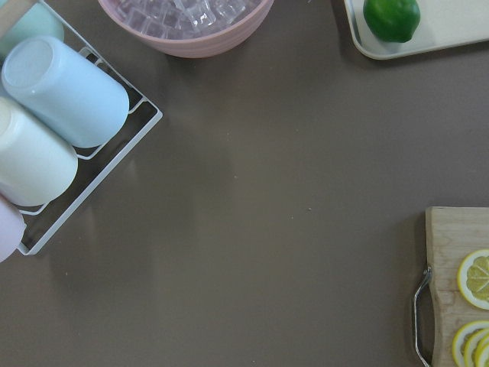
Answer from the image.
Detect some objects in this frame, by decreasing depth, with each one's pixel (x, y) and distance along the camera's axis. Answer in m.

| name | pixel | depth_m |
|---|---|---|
| white wire rack | [42, 222] | 0.419 |
| white tray | [444, 24] | 0.411 |
| green lime | [390, 21] | 0.379 |
| clear ice cube | [171, 17] | 0.374 |
| wooden cutting board | [452, 233] | 0.363 |
| pink bowl | [220, 42] | 0.354 |
| lemon slice | [473, 271] | 0.353 |
| lemon slice | [461, 338] | 0.344 |
| lemon slice | [474, 339] | 0.340 |
| pink cup | [12, 225] | 0.322 |
| white cup | [37, 165] | 0.295 |
| blue cup | [68, 92] | 0.279 |

